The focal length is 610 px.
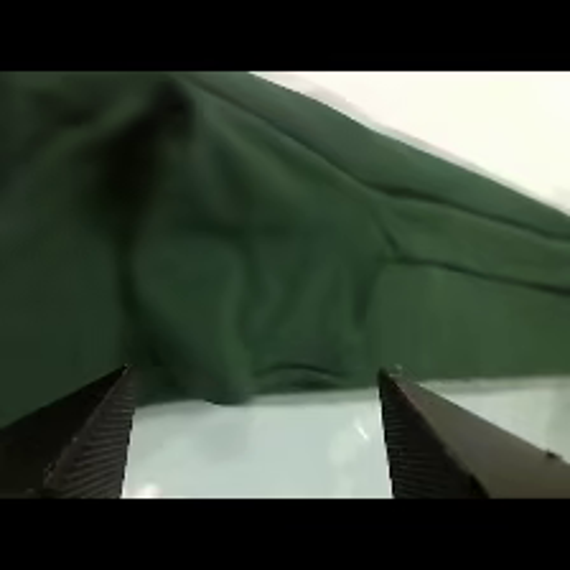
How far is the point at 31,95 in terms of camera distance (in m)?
0.27

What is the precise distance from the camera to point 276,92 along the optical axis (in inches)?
13.57

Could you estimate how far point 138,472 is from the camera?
0.31 meters

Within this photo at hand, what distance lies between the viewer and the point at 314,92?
14.33 inches

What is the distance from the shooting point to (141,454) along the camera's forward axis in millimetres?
308
